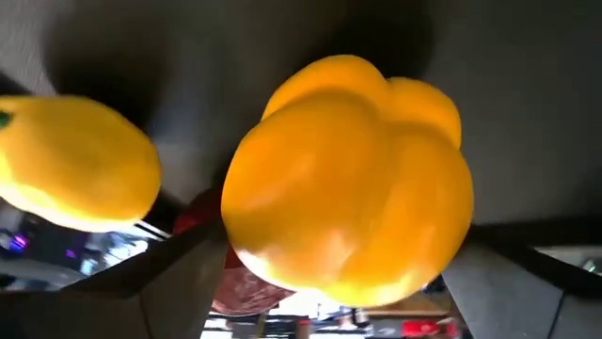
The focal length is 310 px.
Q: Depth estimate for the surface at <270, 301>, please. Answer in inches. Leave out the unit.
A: 6.0
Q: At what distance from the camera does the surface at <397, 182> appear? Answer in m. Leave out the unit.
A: 0.072
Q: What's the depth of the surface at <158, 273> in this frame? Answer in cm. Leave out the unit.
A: 6.4
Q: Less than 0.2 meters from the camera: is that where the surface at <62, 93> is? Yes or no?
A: Yes
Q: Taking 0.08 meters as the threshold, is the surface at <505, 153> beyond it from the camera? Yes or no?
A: Yes
